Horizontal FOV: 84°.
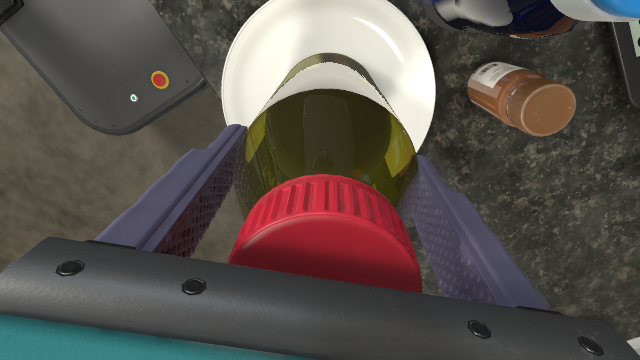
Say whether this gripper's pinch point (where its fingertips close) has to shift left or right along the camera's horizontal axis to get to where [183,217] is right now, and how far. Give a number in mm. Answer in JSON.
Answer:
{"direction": "left", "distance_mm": 48}

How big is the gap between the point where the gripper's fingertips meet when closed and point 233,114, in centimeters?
16.8

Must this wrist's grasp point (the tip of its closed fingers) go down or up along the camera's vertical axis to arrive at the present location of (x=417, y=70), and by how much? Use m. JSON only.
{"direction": "up", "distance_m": 0.087}

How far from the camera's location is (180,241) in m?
0.115

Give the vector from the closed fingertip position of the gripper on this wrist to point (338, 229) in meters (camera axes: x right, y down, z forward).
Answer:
(0.001, 0.026, -0.111)

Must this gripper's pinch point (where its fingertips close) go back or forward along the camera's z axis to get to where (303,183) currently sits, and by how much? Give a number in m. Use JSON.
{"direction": "back", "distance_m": 0.097}

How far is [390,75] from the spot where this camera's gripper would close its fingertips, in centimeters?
16.2

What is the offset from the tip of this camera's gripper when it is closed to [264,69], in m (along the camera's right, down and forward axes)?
(-0.056, -0.091, 0.124)

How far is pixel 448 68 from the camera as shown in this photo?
33.4 cm

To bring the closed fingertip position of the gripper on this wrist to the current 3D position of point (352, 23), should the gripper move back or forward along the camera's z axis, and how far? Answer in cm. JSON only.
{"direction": "forward", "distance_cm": 10.4}

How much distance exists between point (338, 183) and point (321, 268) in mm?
27

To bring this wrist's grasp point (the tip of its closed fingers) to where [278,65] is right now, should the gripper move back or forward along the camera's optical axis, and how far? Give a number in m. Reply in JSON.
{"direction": "forward", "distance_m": 0.123}

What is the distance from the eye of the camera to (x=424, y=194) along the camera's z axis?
17.0 cm

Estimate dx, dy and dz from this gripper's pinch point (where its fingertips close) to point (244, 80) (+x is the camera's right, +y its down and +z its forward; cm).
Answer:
(-7.5, -8.1, 12.5)

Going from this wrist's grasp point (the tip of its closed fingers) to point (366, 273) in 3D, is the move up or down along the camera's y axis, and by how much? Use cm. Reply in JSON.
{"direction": "down", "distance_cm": 3.9}

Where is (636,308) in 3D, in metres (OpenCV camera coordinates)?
(0.400, 0.162, 0.448)

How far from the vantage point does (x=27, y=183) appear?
1426 mm

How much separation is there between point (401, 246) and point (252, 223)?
43mm

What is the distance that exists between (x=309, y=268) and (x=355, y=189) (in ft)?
0.093

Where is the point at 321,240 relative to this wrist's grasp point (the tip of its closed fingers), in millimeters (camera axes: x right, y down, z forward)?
(-4, 29, -110)
